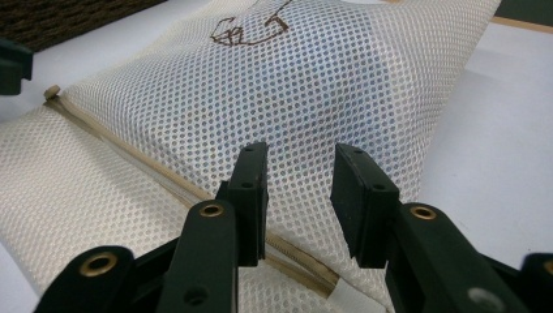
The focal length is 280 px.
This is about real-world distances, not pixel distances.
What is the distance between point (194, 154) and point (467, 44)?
19.2cm

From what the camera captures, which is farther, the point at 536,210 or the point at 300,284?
the point at 536,210

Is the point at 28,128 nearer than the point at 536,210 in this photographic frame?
No

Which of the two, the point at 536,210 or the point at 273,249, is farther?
the point at 536,210

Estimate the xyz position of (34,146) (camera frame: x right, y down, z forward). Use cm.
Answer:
(-18.5, -0.7, 21.5)

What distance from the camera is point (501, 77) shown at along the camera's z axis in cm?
26.4

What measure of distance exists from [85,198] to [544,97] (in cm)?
36.6

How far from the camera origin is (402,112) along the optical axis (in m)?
0.151

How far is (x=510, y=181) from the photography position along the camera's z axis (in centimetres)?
18.5

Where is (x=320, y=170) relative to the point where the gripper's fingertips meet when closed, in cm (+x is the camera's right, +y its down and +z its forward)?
(1.4, 0.1, 3.2)

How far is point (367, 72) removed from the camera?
0.155 metres

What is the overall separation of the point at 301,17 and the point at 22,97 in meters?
0.265

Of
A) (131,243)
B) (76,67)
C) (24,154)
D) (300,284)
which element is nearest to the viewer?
(300,284)

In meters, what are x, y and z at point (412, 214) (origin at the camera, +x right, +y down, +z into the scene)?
(0.034, 0.014, 0.069)

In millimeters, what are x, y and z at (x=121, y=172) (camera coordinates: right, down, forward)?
(-106, 11, 195)

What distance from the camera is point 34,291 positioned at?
0.481 feet

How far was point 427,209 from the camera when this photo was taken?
7.1 cm

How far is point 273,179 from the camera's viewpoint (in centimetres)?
13.6

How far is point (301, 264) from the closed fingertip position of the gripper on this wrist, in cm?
3.8

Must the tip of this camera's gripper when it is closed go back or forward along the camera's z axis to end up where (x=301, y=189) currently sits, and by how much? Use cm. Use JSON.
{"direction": "forward", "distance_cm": 2.5}

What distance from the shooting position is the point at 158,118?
157 mm

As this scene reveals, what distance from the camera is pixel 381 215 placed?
75mm

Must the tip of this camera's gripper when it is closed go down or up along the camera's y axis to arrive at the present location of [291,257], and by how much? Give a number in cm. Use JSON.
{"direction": "down", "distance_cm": 3.6}

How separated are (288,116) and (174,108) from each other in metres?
0.065

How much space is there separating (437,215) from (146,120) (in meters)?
0.148

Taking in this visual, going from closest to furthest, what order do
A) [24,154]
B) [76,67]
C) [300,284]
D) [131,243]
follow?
[300,284] < [131,243] < [24,154] < [76,67]

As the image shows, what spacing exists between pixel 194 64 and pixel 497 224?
0.663ft
